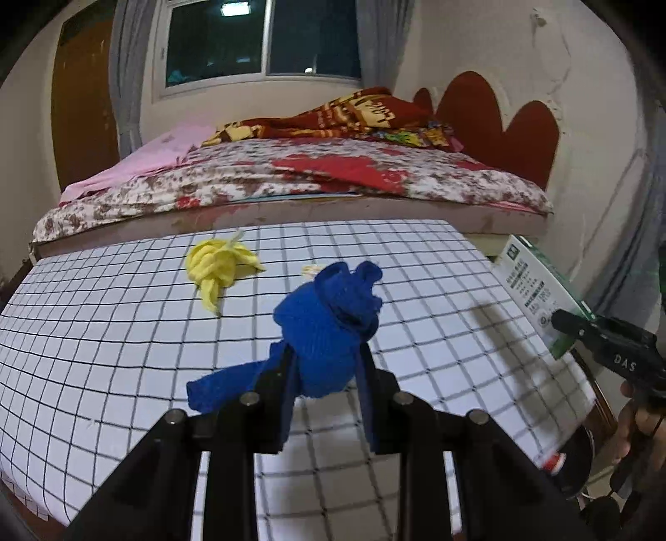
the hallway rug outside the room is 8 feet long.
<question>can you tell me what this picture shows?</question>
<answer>a black two-jawed gripper is at a blue cloth on a white checkered tabletop, with a yellow cloth nearby, a green and white box held by another gripper on the right, and a bed behind.</answer>
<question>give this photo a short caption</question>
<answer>gripper handling cloth in a bedroom</answer>
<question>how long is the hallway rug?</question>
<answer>the hallway rug is 8 feet long.</answer>
<question>distance camera the blue rag at <329, 329>
(Unit: mm)</question>
<answer>The camera is 103 millimeters from the blue rag at <329, 329>.</answer>
<question>How much distance separates the camera from the spot at <247, 229>? (Unit: mm)</question>
<answer>It's about 479 millimeters away.</answer>
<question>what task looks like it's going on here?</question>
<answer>a gripper seems to be picking up or moving a blue cloth on a table.</answer>
